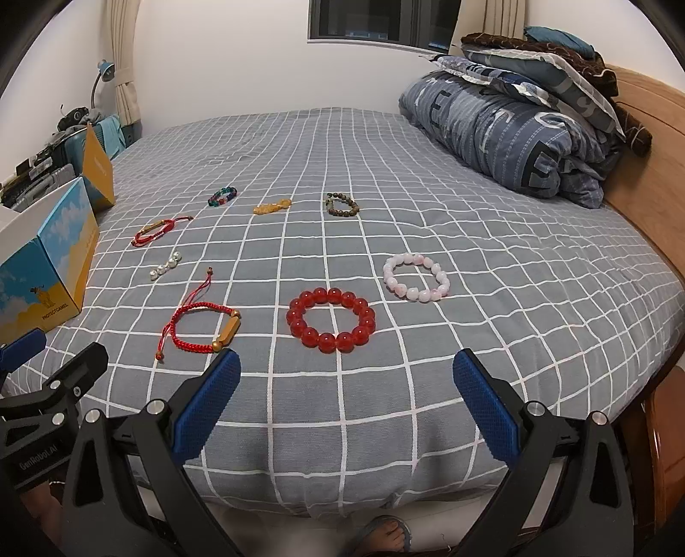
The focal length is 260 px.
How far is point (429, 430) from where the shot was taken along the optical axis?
0.150m

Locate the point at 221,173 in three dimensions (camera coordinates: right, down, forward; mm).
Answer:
(-310, -255, 549)

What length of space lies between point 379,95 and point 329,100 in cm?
24.9

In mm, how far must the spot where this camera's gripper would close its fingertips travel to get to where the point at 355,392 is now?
56

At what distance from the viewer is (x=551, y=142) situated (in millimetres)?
394

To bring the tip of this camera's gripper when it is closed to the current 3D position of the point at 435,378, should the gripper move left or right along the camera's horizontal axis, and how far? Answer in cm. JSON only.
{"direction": "right", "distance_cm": 6.1}

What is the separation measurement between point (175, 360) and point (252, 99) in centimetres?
130.3

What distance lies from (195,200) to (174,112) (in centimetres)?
110.4

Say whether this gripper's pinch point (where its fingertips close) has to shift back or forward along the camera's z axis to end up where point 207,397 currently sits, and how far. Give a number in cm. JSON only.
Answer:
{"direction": "back", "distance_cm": 5.3}

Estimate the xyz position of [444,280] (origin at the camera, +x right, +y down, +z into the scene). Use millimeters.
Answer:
(98, 2, 262)

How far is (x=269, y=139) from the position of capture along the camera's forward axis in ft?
2.703

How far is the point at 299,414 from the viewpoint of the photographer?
0.155m

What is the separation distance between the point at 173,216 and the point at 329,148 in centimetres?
54.1

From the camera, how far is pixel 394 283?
25.3 cm

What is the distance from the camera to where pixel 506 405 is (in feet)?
0.220

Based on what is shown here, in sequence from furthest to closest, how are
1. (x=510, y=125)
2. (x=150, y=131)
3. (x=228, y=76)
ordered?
(x=150, y=131) → (x=228, y=76) → (x=510, y=125)

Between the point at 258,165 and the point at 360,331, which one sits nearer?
the point at 360,331

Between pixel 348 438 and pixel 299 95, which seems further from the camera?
pixel 299 95

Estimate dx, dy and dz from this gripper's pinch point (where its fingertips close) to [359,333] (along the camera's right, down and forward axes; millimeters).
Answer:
(6, 5, 72)

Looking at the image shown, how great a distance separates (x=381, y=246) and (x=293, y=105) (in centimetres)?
113.8

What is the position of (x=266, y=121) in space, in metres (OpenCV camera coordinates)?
(-0.373, -0.703, 0.983)

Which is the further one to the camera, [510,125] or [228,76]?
[228,76]

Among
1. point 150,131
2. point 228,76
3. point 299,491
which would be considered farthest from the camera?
point 150,131

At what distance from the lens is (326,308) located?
234 millimetres

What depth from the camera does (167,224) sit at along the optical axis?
335 millimetres

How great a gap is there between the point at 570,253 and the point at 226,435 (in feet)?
1.640

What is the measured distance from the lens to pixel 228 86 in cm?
93.4
